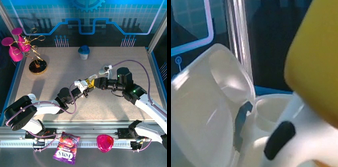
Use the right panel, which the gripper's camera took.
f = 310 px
Query: Is the surface at [323, 55] more in the foreground than the surface at [195, 37]?
Result: yes
Query: What distance is the surface at [242, 46] from the camera at, in cm? Just the number.
Result: 84.9
Query: whats closer to the camera the surface at [172, 165] or the surface at [229, 4]
Result: surface at [172, 165]
Query: How much distance separates the camera from the surface at [311, 144], in cm? Just the number.
Result: 5.8
Query: How far away does the surface at [279, 84] sit from the point where this was shot, in cm? Just the number.
Result: 84.4
Query: Estimate, in the real 3D scene, the distance from the surface at [242, 46] to the surface at [172, 165]. (Unit: cm) Just the number.
Result: 79.3
